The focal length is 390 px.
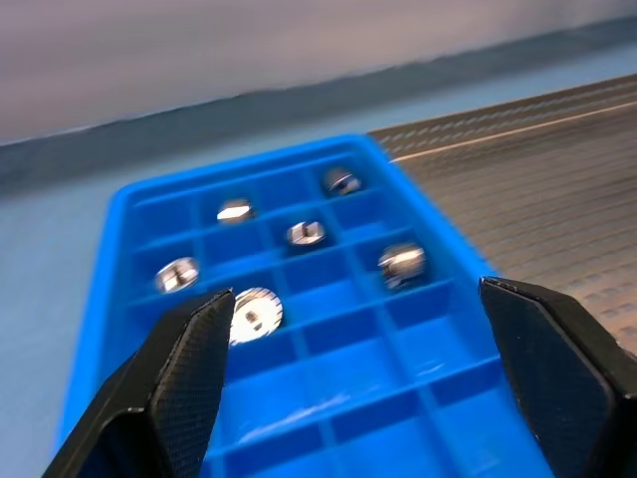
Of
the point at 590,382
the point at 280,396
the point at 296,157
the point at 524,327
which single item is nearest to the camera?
the point at 590,382

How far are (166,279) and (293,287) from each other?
0.308 ft

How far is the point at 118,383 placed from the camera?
0.212 feet

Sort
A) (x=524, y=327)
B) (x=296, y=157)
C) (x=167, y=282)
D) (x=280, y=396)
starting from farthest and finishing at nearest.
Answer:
(x=296, y=157) → (x=167, y=282) → (x=280, y=396) → (x=524, y=327)

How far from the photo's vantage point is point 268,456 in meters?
0.199

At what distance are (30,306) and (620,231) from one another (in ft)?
1.597

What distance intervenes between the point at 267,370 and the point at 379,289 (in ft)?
0.322

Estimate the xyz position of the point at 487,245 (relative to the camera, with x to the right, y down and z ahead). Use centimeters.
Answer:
(13.5, 0.2, 31.2)

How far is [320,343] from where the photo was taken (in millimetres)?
249

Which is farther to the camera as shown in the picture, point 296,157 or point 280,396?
point 296,157

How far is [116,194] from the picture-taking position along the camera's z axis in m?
0.319

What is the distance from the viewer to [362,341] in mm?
258

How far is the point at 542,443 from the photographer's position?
7.7 cm

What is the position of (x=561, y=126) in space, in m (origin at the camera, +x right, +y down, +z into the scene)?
(0.290, -0.138, 0.460)

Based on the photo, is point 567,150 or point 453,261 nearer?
point 453,261

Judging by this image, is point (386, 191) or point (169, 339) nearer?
point (169, 339)

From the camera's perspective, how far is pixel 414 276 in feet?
0.913

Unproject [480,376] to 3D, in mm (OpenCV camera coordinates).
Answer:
(89, 73, 212)

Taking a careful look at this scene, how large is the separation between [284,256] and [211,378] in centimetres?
23.3

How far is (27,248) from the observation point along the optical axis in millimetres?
368

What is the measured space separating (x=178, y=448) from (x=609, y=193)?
0.428 metres

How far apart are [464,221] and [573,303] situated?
0.272 m

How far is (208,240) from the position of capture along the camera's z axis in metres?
0.308
